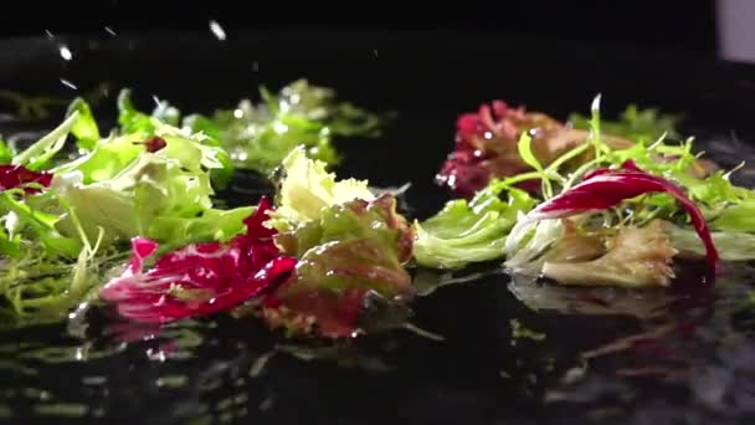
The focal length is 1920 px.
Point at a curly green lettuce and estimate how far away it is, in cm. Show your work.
Position in the image: (286, 124)
Opposite edges: (184, 124), (378, 117)
Span in the image = sqrt((378 - 184)^2 + (124 - 117)^2) = 194 px
Real span: about 10.0 cm
Depth = focal length * real span / span in the image = 1920 * 10.0 / 194 = 99.0 cm
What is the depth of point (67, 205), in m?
0.73
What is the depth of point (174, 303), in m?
0.69
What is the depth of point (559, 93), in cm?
107.3
